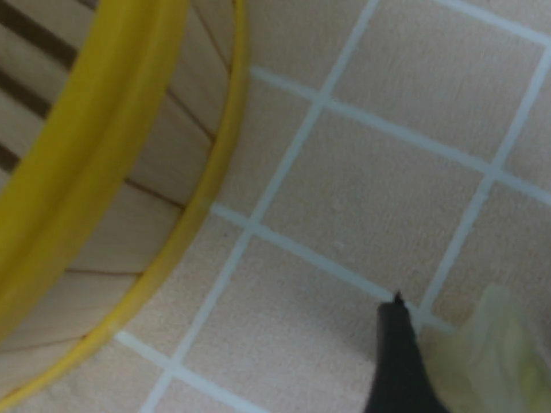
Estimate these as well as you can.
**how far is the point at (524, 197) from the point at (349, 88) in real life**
5.4 cm

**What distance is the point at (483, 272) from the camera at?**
13.1 cm

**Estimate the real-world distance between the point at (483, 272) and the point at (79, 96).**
10.3 cm

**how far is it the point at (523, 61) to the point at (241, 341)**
10.6 cm

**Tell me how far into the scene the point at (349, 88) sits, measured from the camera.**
14.3 cm

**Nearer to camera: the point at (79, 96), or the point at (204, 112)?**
The point at (79, 96)

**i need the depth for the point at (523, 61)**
13.9 cm

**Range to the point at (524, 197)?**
13.3 cm

